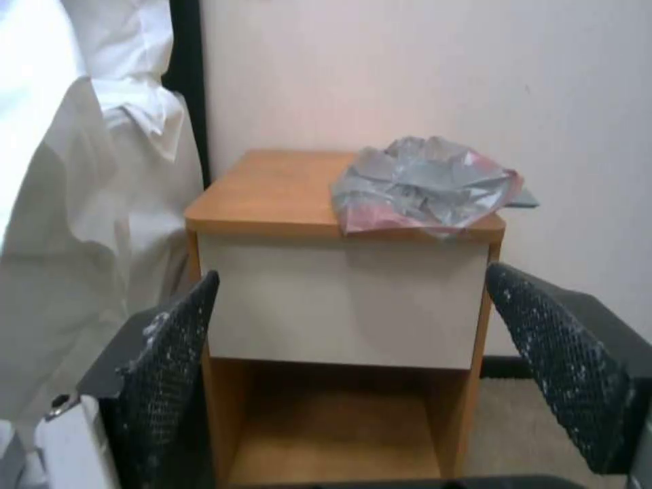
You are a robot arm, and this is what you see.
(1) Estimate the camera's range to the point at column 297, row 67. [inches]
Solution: 26.3
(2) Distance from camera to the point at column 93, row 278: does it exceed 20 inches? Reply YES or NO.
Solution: NO
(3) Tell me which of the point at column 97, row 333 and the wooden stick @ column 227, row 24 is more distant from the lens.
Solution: No wooden stick in this image
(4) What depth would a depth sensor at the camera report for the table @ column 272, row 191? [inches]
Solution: 19.6
